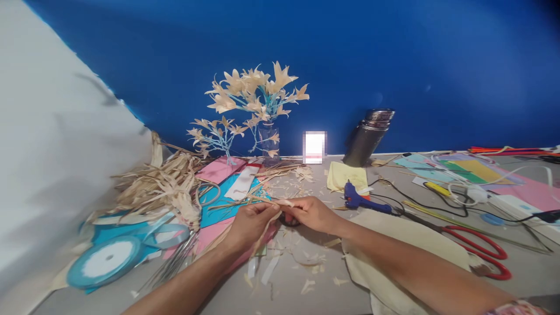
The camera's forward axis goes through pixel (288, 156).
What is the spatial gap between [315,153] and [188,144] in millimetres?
444

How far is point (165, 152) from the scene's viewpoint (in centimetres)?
50.2

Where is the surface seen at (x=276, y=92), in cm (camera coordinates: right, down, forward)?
(-2.5, -18.4, 29.8)

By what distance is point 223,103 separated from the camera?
10.15 inches

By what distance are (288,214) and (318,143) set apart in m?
0.35

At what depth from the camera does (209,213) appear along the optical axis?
347 mm

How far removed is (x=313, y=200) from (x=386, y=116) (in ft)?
1.14

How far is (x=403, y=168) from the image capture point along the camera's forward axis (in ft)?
1.75

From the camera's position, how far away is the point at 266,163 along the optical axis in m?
0.53

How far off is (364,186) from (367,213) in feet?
0.42

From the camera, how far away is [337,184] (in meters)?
0.45

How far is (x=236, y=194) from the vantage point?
15.48 inches

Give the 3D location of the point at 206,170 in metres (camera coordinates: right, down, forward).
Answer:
(-0.264, 0.061, 0.449)

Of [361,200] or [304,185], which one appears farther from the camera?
[304,185]

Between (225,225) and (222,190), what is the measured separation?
0.416ft

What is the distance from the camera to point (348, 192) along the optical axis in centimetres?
40.6

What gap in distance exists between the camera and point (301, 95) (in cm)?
32.8

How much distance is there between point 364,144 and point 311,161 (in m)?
0.20

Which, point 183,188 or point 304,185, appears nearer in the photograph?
point 183,188

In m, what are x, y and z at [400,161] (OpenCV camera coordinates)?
(0.461, 0.028, 0.566)
